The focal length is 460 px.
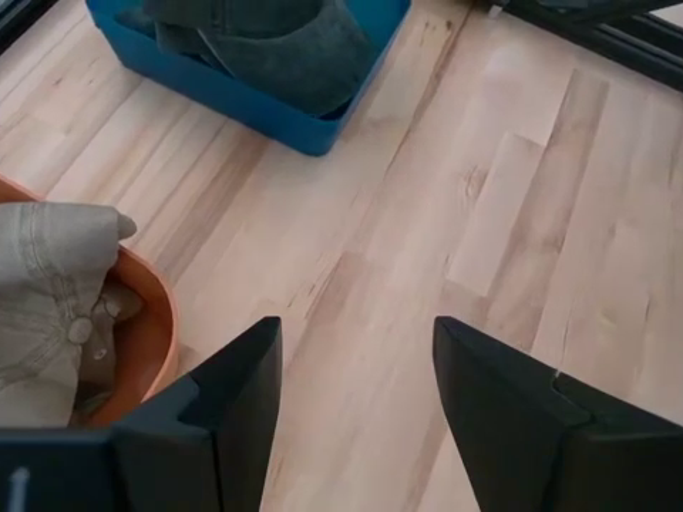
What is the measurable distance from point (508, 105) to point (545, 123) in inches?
1.75

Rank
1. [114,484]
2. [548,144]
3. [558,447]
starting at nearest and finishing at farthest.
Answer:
[114,484] → [558,447] → [548,144]

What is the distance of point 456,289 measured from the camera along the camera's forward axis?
42.3 cm

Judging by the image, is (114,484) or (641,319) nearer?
(114,484)

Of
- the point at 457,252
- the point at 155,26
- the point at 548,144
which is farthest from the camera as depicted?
the point at 548,144

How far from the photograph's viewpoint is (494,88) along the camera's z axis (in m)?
0.52

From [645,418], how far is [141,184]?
0.42 meters

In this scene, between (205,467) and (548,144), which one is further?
(548,144)

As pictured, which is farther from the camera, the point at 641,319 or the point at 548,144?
the point at 548,144

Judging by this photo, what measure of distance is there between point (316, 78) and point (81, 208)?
27.0 cm

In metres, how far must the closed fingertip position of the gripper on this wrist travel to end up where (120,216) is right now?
0.17

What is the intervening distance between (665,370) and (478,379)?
1.464ft

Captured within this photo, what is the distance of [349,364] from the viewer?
1.248ft

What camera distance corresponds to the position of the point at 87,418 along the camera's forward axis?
0.31 meters

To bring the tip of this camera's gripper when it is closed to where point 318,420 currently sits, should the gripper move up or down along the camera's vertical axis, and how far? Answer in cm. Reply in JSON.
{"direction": "down", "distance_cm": 10.9}

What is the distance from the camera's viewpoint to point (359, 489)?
0.35 metres

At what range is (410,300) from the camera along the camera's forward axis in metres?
0.41

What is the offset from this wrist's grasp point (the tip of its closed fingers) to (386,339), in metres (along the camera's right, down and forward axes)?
(0.033, 0.051, 0.284)

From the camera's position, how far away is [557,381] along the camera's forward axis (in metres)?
0.07

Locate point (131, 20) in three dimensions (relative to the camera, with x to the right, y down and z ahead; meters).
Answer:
(-0.190, -0.213, 0.407)

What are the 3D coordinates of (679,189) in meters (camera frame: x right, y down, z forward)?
(0.365, -0.071, 0.514)

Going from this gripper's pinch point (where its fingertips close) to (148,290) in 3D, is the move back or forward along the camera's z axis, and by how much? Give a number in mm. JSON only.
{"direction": "forward", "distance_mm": 179}

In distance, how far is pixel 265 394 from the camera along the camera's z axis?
8.6cm

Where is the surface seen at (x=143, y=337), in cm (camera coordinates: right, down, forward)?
(-15.1, 6.2, 34.1)

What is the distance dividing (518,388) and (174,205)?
1.257 feet

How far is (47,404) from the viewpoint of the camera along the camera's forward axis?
0.23m

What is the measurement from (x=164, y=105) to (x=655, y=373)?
0.52 m
